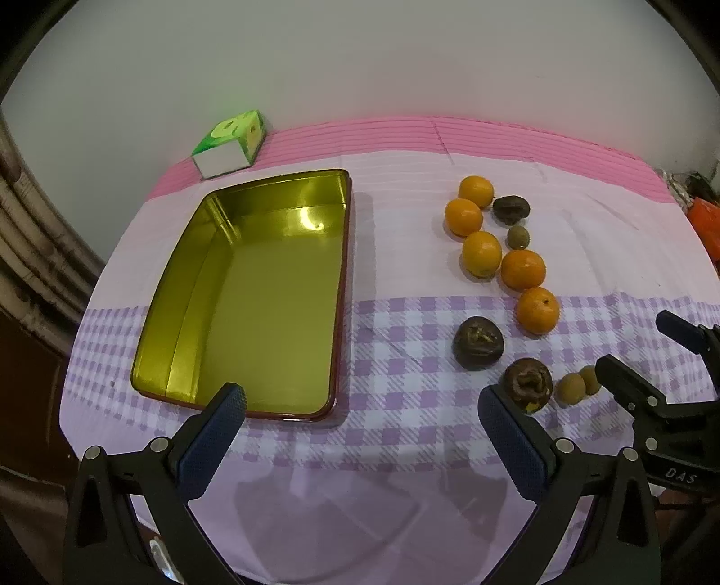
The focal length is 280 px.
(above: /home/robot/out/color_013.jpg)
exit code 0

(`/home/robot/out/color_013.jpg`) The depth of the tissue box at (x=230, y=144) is 14 inches.
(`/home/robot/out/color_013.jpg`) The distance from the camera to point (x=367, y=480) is 6 inches.
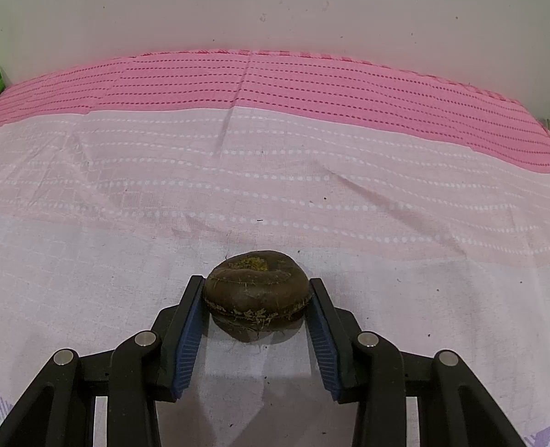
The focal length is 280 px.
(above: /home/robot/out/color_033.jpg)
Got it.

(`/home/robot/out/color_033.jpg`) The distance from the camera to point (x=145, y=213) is 6 inches.
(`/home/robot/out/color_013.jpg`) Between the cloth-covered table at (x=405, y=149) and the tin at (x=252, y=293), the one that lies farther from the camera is the cloth-covered table.
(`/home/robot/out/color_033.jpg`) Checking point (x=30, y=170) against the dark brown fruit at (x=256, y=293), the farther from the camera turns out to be point (x=30, y=170).
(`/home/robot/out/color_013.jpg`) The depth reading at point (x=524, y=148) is 14 inches.
